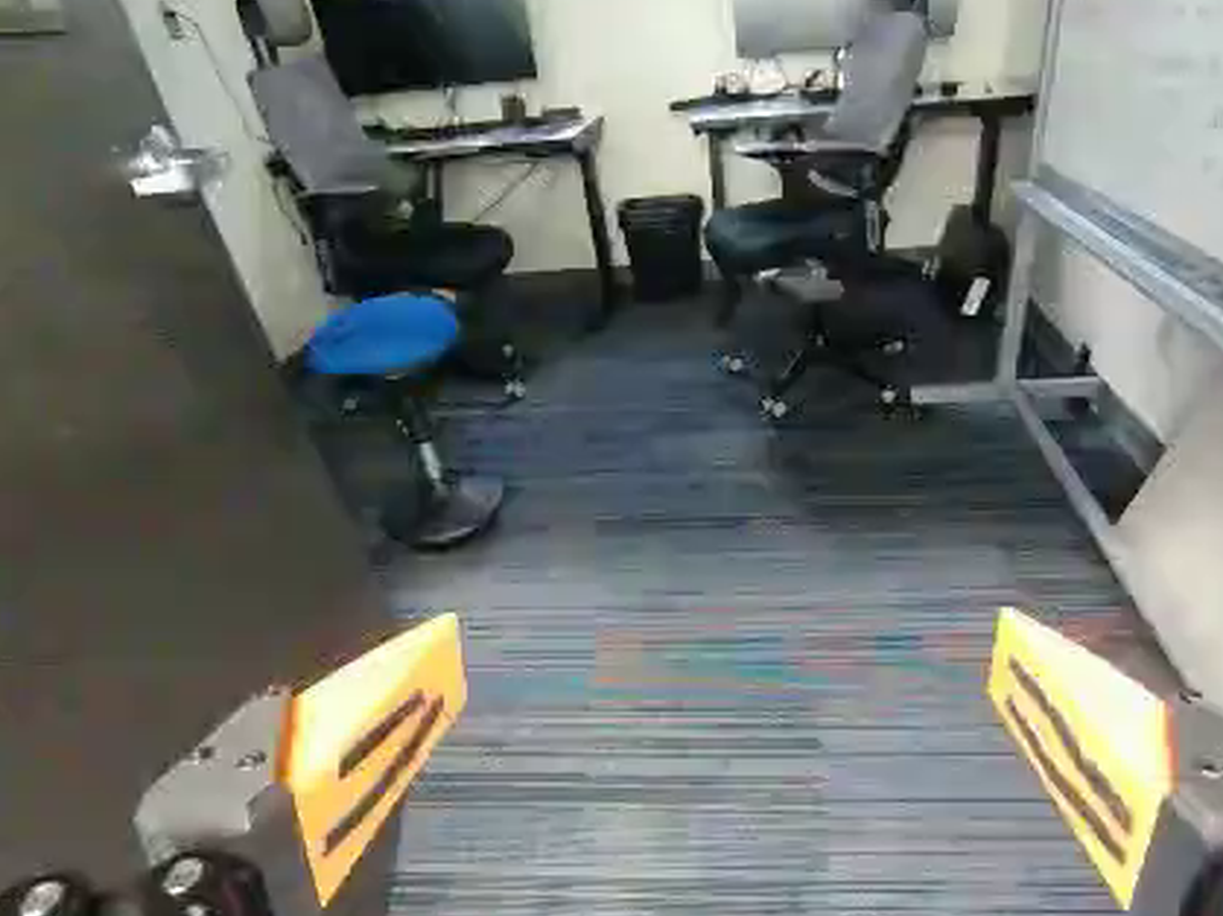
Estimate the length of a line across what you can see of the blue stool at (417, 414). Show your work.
Real span ≈ 59.8 cm
Opposite edges: (364, 302), (474, 534)
Span in pixels = √((474 - 364)² + (534 - 302)²) = 257 px
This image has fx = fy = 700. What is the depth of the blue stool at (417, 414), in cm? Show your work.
Depth = focal length × real span / span in pixels = 700 × 59.8 / 257 = 162.9 cm
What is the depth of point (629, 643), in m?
1.454
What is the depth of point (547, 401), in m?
2.407
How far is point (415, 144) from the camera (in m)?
2.693
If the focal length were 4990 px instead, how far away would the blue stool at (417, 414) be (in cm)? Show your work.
Depth = focal length × real span / span in pixels = 4990 × 59.8 / 257 = 1161.1 cm
